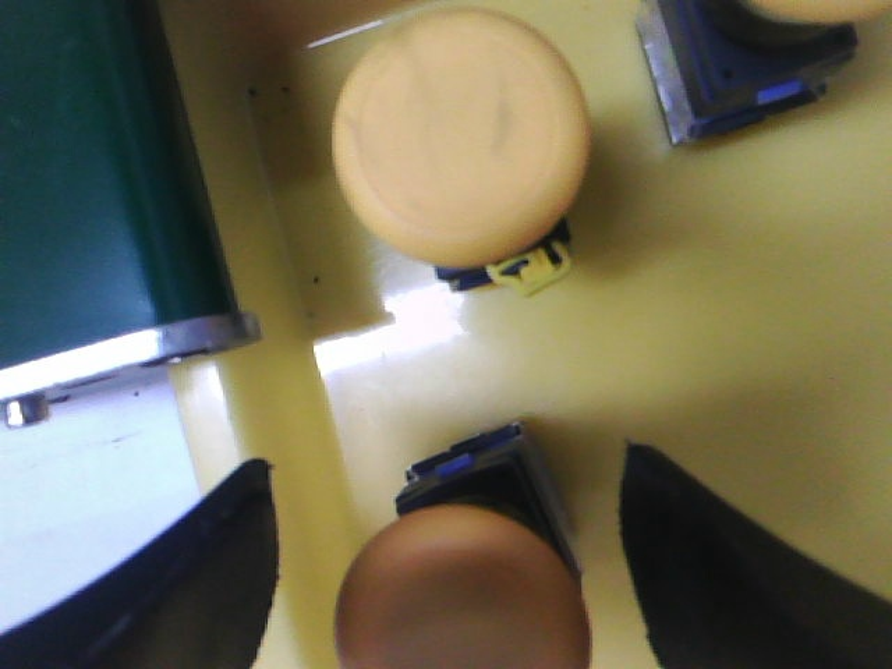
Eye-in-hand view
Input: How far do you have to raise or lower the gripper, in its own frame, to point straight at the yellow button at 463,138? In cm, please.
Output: 6.0 centimetres up
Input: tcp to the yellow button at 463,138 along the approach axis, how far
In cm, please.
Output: 0.9 centimetres
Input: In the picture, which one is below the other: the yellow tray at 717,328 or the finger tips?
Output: The finger tips
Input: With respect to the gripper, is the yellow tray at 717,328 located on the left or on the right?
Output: Right
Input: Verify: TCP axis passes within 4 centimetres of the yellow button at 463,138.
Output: No
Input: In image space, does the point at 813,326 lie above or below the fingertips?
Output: Above
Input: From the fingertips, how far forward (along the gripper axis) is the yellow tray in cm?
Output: 6.0 centimetres
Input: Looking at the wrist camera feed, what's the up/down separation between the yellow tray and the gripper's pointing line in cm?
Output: 0.9 centimetres up
